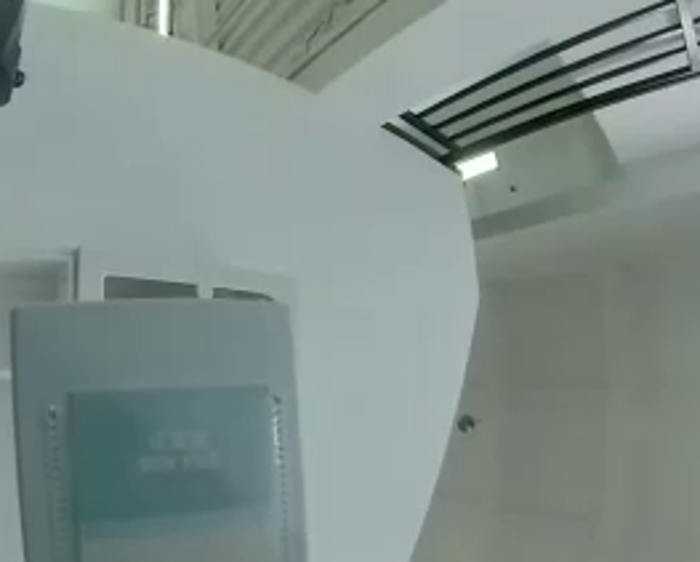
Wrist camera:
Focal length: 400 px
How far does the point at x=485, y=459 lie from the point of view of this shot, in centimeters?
Approx. 396.9 cm
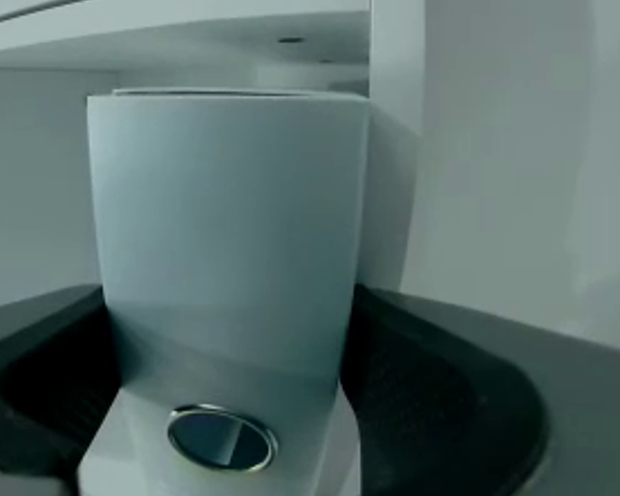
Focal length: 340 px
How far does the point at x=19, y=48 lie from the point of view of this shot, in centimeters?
Approx. 9.9 cm
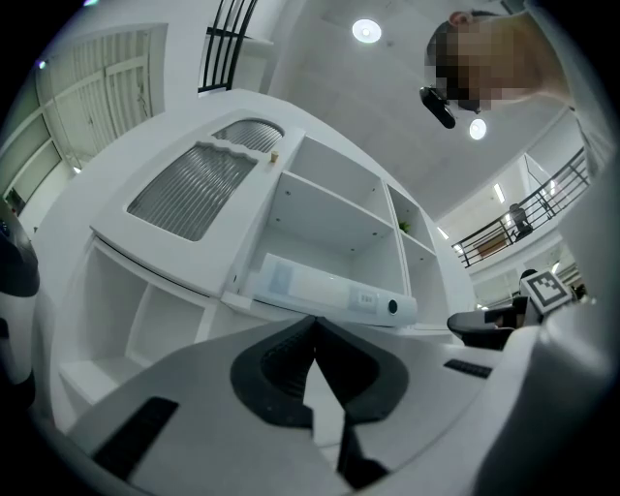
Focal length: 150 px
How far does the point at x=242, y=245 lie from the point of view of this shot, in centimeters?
Approx. 21.5 cm
